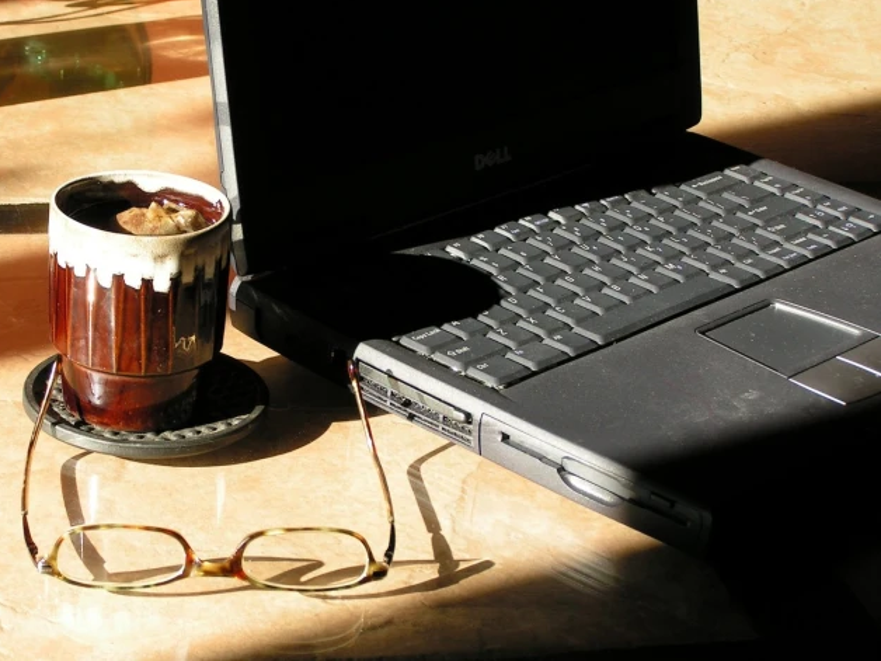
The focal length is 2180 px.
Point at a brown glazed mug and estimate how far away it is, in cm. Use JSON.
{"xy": [133, 299], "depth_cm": 85.2}
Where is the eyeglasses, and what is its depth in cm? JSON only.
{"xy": [178, 559], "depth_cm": 81.7}
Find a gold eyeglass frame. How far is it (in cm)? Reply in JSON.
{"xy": [190, 553], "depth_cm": 80.4}
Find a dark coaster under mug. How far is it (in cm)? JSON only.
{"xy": [204, 431], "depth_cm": 88.2}
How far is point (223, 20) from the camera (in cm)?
91.9
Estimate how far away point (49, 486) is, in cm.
85.8
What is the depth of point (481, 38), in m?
1.04
